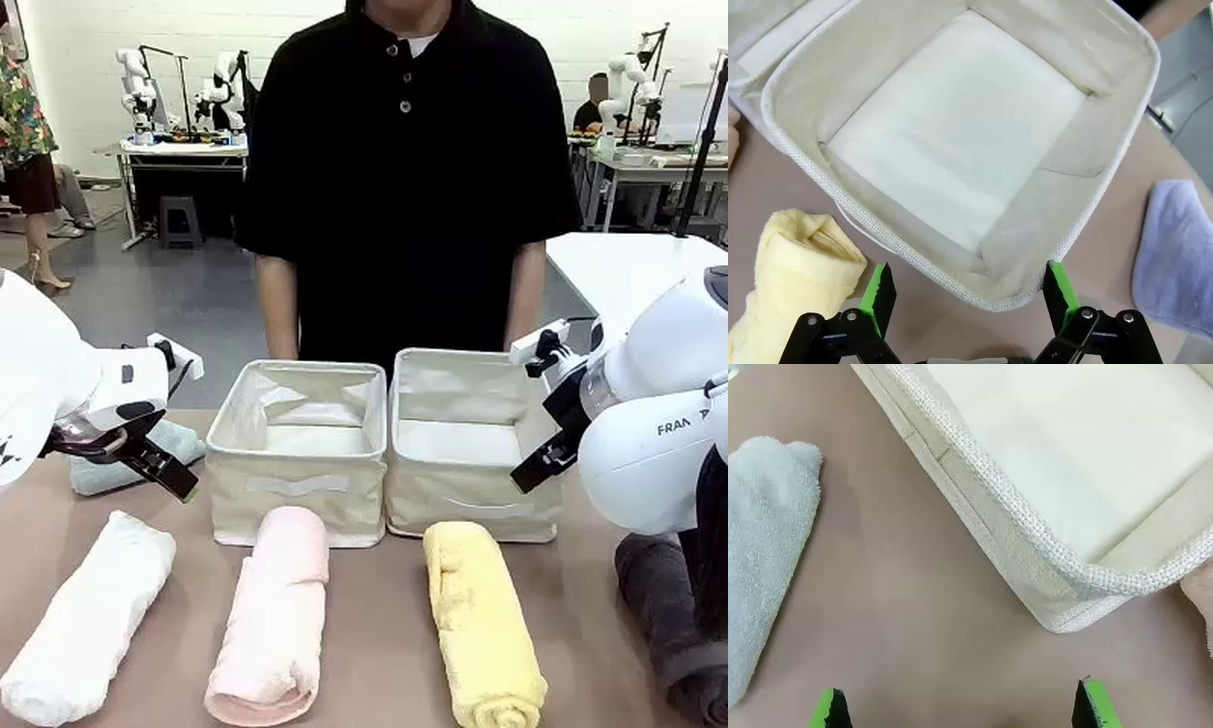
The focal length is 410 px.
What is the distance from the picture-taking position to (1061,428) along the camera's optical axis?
0.26 meters

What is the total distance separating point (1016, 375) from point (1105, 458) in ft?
0.27

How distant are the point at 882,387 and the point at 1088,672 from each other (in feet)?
0.73

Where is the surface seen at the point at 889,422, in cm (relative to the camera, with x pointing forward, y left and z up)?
(27.4, 5.4, 8.5)

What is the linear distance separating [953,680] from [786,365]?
275mm

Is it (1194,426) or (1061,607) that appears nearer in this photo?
(1061,607)

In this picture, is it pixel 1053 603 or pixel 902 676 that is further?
pixel 902 676

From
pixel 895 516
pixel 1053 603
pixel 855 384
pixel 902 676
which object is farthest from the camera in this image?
pixel 855 384

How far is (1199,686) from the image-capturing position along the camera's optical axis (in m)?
0.22

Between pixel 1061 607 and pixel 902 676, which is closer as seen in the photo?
pixel 1061 607

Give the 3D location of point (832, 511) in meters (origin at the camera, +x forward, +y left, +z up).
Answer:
(0.266, 0.091, 0.024)

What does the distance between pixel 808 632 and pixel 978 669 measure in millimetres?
113

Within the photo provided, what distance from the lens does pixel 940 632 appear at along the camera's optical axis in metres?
0.24

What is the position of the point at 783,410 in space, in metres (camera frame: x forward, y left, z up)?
(0.287, 0.142, 0.107)

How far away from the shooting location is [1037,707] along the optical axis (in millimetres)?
230

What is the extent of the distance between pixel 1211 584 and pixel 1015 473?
0.429 feet

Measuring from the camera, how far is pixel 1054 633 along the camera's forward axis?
9.33 inches

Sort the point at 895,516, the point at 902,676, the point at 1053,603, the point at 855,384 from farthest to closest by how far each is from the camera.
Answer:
the point at 855,384
the point at 895,516
the point at 902,676
the point at 1053,603

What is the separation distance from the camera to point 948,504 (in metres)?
0.26

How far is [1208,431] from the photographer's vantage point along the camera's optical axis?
9.76 inches

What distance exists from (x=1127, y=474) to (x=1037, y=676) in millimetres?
136

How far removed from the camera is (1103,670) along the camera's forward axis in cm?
23.0

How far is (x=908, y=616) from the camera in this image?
0.812 feet
